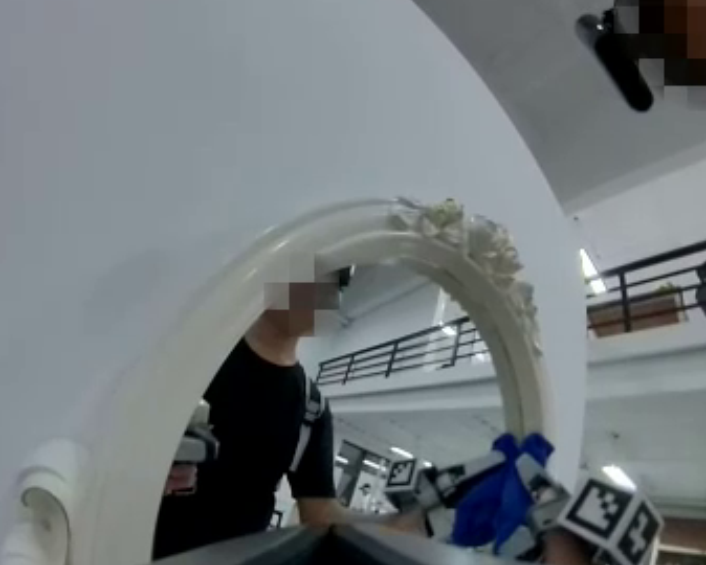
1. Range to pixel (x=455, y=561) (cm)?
Around 6.0 centimetres.
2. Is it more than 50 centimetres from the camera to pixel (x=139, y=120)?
No.
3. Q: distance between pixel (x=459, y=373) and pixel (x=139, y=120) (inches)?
Around 137.5 inches.
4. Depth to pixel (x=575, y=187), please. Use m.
Around 3.787 metres.
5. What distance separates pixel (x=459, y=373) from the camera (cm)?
Around 326.6 centimetres.
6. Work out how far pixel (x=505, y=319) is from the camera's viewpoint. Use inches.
Around 16.6 inches.
